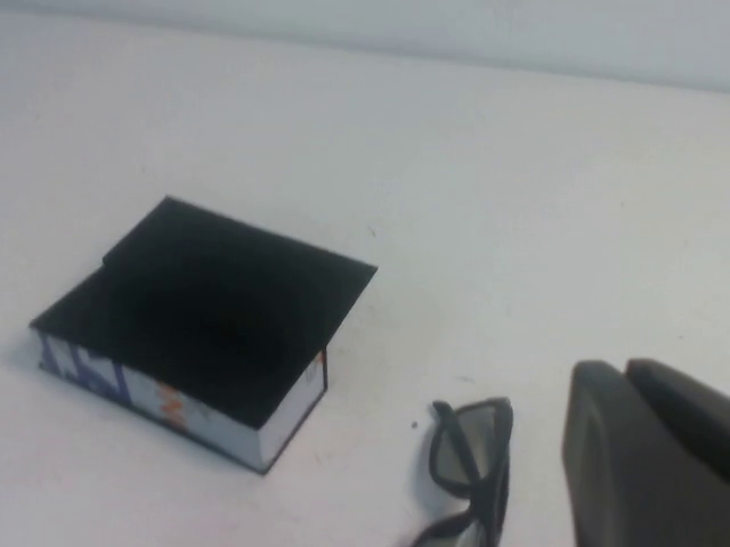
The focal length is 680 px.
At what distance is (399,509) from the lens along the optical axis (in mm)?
352

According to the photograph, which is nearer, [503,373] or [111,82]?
[503,373]

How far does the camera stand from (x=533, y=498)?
35.6 centimetres

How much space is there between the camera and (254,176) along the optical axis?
57.9 centimetres

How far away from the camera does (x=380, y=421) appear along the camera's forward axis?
1.296 ft

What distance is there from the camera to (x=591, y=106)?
672 mm

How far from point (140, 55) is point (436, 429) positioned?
56.2 cm

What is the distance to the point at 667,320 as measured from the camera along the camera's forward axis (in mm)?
453

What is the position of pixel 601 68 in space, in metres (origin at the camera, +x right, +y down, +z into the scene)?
(0.247, -0.213, 0.694)

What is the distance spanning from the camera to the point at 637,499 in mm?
67

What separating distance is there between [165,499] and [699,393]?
311 millimetres

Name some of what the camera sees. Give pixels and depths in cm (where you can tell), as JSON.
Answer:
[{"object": "case", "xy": [217, 302], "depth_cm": 40.8}, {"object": "glasses", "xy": [472, 456]}]

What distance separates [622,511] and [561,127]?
2.049 ft

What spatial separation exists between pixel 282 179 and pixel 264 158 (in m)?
0.037

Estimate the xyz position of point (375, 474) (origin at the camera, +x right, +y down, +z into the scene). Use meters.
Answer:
(0.011, 0.104, 0.368)

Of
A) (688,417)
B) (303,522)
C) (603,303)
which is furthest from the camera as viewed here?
(603,303)

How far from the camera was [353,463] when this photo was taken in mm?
373

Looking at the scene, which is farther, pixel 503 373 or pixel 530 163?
pixel 530 163
